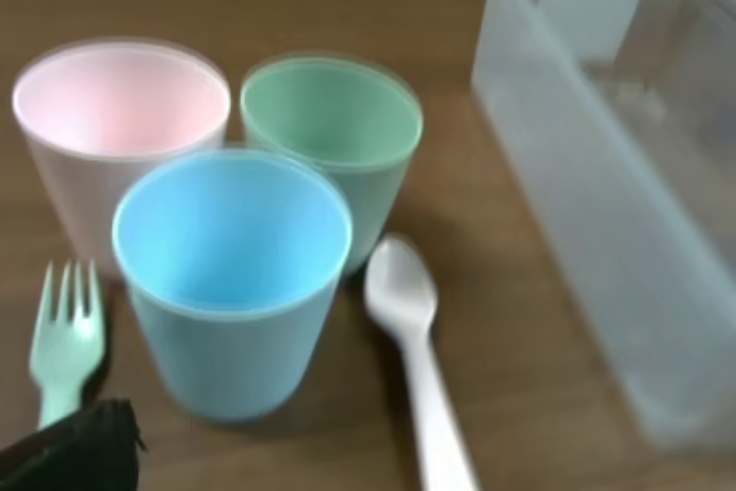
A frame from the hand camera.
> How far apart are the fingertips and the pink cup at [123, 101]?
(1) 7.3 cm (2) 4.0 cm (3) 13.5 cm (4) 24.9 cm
4
